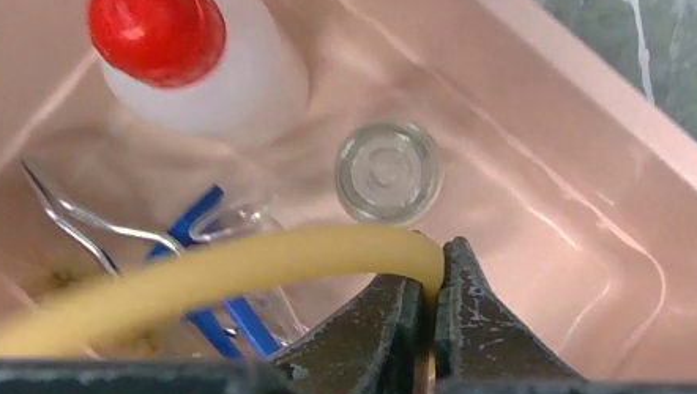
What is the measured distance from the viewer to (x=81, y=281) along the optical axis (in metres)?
0.29

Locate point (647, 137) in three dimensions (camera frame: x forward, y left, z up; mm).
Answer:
(184, -86, 17)

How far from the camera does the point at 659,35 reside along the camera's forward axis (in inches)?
12.78

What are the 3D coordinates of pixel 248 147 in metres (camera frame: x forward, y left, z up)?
(0.330, 0.045, 0.024)

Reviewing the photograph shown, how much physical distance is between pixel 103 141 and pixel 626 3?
10.34 inches

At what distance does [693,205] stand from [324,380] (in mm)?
162

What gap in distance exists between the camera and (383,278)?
0.11 meters

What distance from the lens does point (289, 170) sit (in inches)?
13.06

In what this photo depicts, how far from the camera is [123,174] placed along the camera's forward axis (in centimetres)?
33.8

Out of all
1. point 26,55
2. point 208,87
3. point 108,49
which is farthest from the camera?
point 26,55

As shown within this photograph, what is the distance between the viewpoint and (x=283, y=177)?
33.2 cm

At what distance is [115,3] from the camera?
19.0 centimetres

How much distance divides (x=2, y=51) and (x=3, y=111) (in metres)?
0.04

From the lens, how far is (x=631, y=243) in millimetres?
286

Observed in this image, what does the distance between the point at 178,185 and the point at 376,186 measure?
126 millimetres

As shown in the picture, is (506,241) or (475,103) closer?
(475,103)

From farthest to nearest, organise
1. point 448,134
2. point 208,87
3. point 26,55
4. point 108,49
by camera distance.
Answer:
point 448,134, point 26,55, point 208,87, point 108,49

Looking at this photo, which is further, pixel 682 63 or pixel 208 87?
pixel 682 63

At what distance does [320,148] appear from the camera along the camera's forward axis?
0.33m

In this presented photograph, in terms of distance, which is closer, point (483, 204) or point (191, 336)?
point (191, 336)

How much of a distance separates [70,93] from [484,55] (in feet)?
0.58

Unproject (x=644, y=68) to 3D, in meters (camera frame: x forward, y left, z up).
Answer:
(0.325, -0.150, 0.065)

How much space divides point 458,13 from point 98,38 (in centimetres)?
10.2
